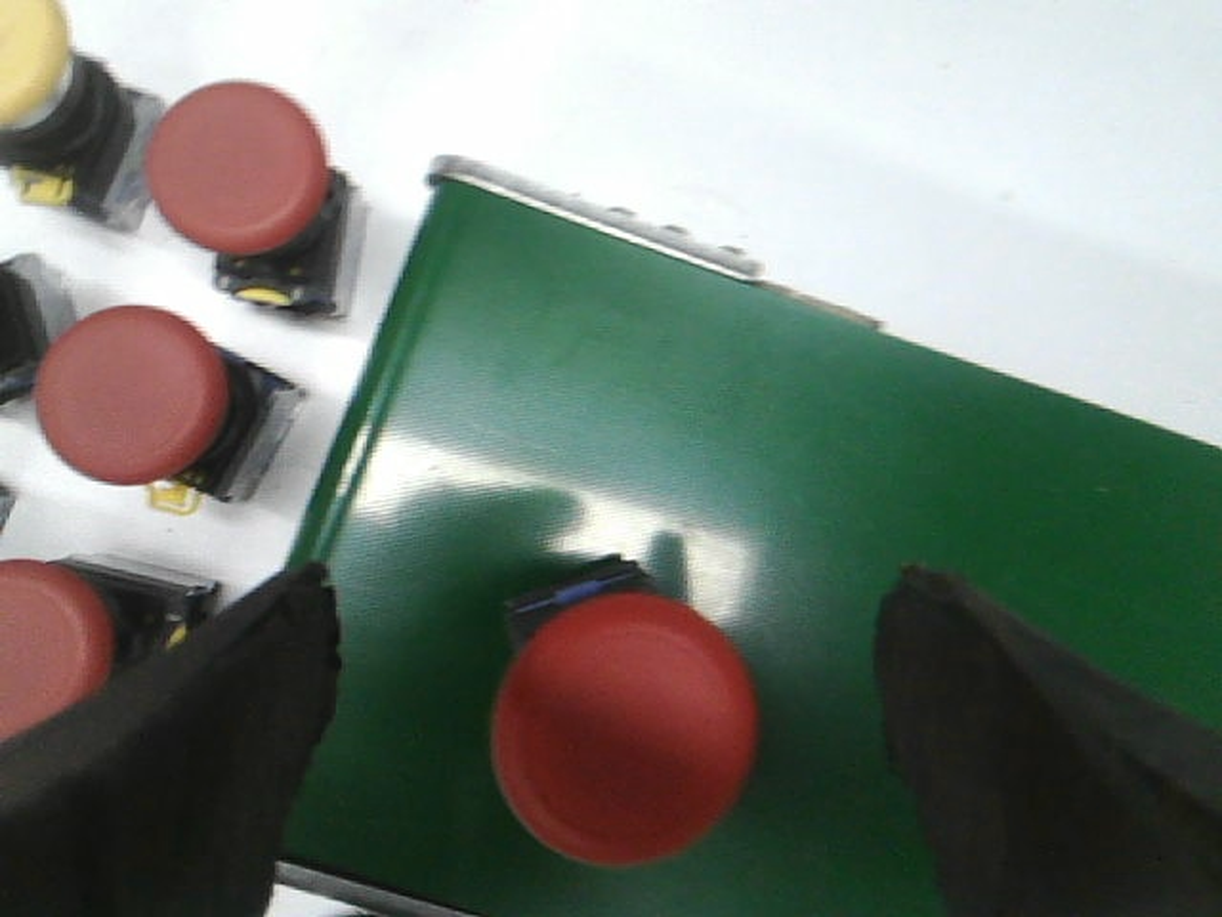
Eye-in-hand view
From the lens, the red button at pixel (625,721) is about 13.9 centimetres away.
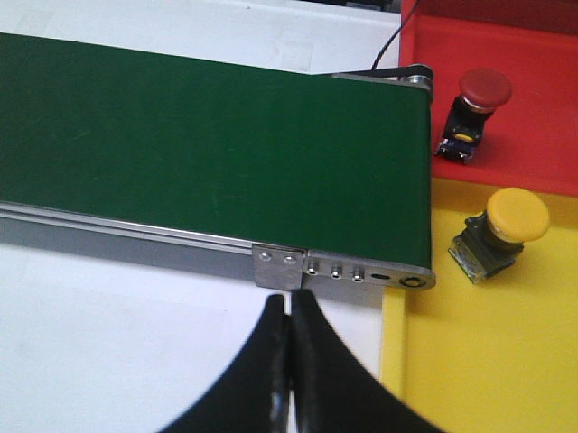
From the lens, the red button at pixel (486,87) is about 33.5 centimetres away.
